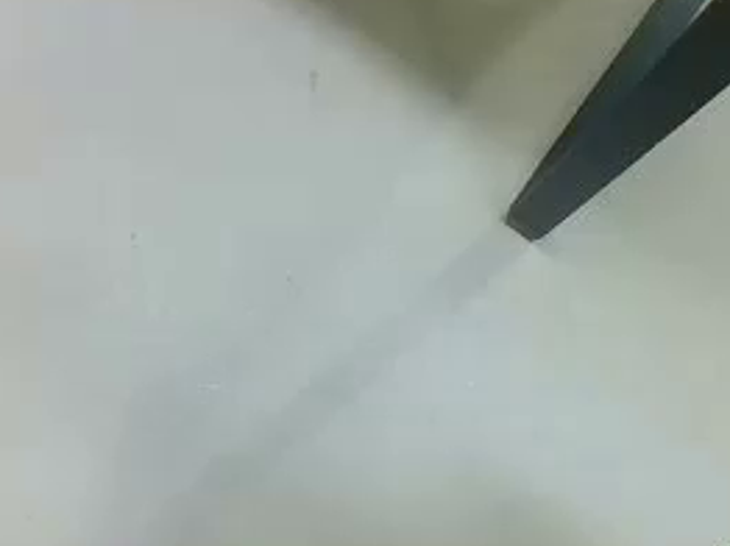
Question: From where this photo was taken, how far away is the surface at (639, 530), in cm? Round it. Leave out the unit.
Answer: 26

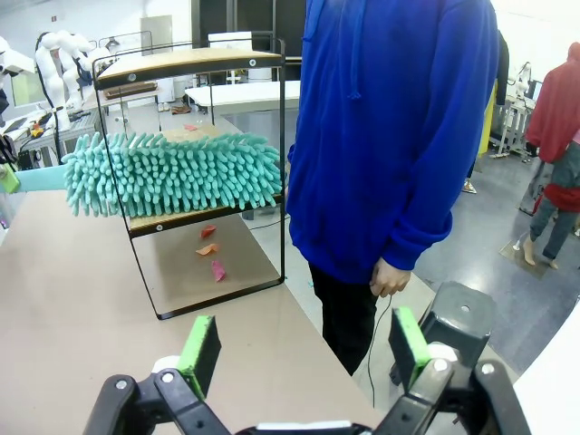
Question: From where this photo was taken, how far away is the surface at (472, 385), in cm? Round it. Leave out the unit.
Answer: 9

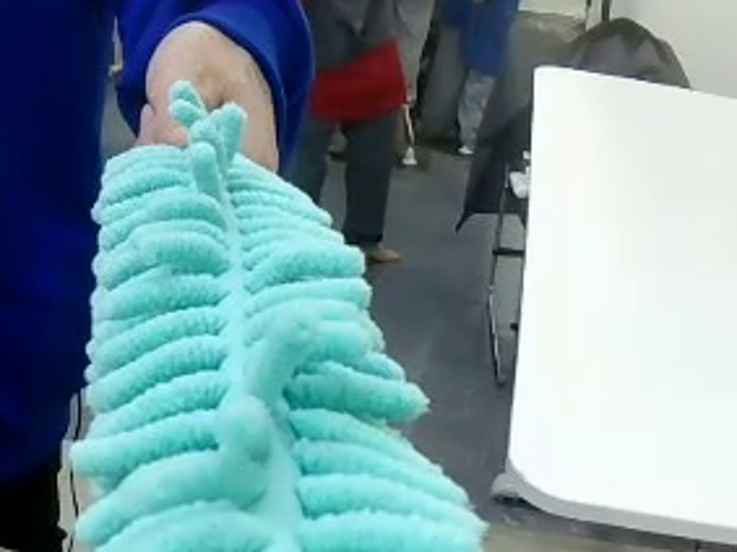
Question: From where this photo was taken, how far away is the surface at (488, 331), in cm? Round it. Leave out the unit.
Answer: 239

